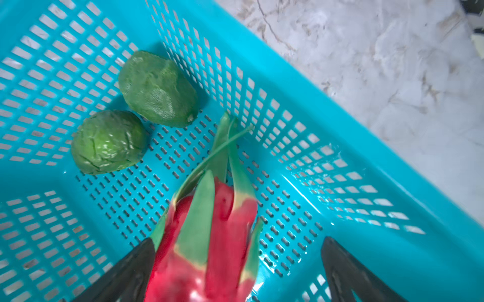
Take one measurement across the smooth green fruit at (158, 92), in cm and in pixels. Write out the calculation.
Physical size ~ 5.5 cm
Opposite edges: (143, 116), (176, 65)
Size in the image = sqrt((176 - 143)**2 + (116 - 65)**2) = 61 px
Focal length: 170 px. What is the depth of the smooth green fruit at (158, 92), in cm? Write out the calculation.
Depth = focal length * physical size / size in the image = 170 * 5.5 / 61 = 15.3 cm
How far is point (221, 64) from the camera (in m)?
0.12
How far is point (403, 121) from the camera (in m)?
0.18
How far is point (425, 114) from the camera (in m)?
0.18
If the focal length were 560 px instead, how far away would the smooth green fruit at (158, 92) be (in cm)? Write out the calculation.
Depth = focal length * physical size / size in the image = 560 * 5.5 / 61 = 50.5 cm
